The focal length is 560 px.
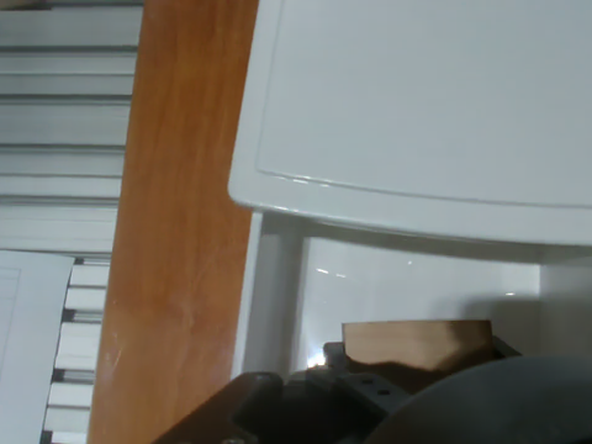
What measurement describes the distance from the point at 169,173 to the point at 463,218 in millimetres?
291

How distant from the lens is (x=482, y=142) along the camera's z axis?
0.737 ft

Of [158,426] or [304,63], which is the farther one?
[158,426]

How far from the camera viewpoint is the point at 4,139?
48.0 centimetres

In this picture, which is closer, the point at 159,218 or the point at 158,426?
the point at 158,426

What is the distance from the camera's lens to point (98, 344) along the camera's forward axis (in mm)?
431

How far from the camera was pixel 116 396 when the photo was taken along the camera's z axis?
0.42 metres

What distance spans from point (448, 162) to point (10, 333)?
37.1cm

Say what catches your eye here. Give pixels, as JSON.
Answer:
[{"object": "cube", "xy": [416, 341]}]

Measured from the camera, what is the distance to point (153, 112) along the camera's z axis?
1.535 feet

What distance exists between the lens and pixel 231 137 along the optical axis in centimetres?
45.6

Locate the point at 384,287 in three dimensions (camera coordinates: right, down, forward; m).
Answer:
(0.050, 0.037, 0.311)

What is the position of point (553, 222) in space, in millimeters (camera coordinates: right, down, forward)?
(101, 0, 216)

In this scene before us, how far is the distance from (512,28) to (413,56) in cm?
4.3

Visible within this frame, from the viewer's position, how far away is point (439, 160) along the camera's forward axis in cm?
22.5

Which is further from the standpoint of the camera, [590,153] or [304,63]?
[304,63]

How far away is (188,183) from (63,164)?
10.8 centimetres

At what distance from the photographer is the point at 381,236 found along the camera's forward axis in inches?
12.42
